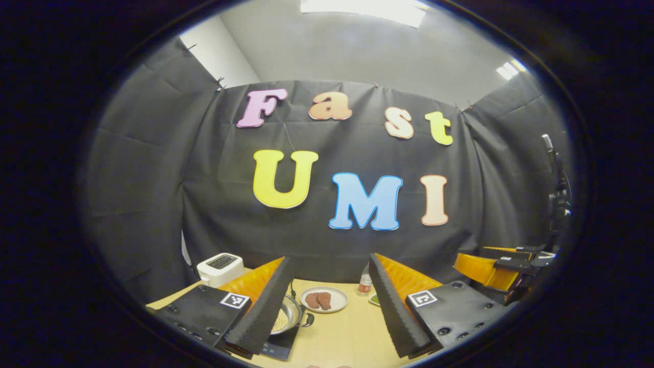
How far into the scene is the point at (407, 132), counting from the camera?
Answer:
Its depth is about 104 cm.
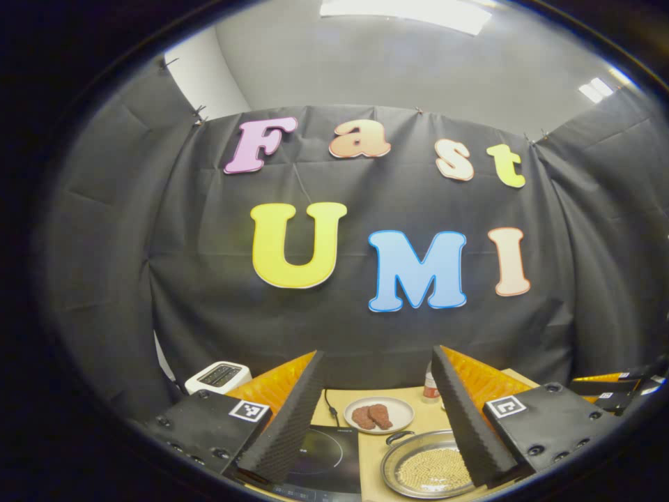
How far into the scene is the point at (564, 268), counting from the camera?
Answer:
Its depth is about 71 cm.
